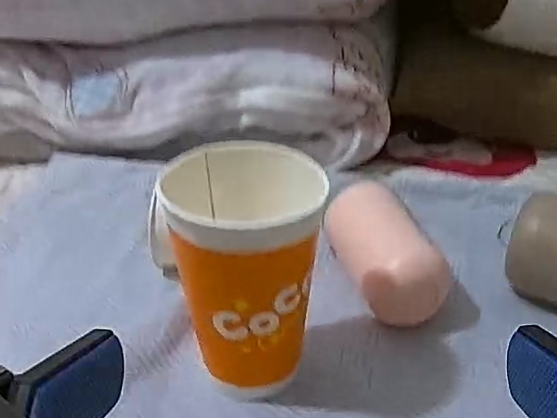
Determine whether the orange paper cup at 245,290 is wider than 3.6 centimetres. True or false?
True.

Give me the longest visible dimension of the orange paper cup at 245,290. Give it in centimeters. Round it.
14 centimetres.

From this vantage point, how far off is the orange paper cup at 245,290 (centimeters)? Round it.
33 centimetres.

